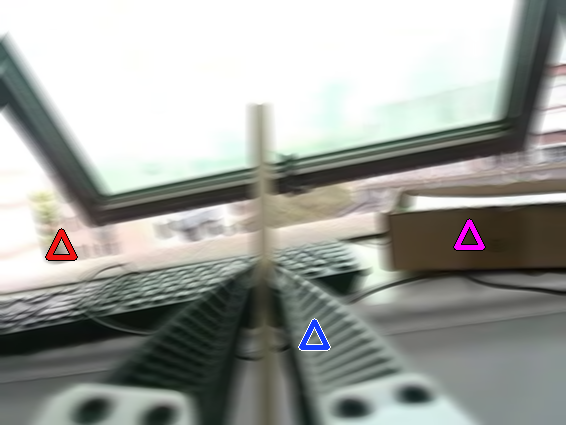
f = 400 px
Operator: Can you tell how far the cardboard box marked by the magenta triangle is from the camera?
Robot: 31.7 centimeters
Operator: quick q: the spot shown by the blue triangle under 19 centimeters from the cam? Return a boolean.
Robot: True
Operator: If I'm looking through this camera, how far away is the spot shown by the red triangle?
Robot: 56.6 centimeters
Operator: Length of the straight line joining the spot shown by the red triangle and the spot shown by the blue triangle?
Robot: 56.9 centimeters
